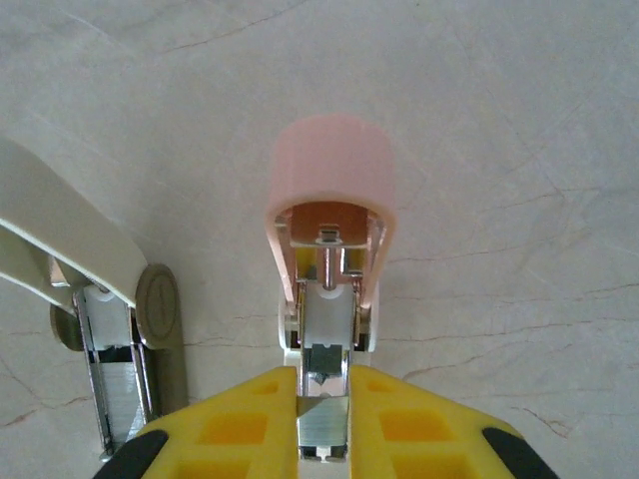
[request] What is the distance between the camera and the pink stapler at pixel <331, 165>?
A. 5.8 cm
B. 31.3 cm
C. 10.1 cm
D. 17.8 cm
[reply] A
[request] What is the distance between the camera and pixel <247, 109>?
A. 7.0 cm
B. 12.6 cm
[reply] B
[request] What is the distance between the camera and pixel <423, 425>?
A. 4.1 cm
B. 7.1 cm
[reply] B
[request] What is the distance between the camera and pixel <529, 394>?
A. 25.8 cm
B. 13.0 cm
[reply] B
